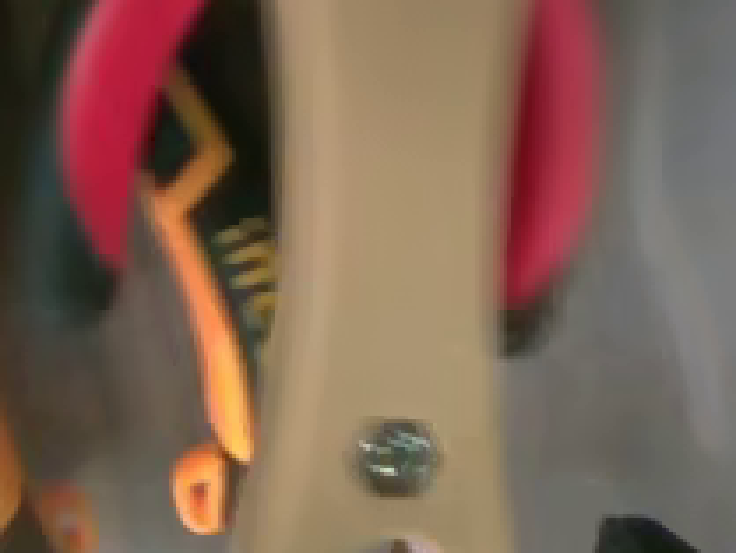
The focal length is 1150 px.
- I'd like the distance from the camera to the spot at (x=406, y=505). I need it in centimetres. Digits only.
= 10.9
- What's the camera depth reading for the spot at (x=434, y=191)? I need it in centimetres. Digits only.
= 10.5
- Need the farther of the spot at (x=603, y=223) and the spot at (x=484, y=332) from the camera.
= spot at (x=603, y=223)
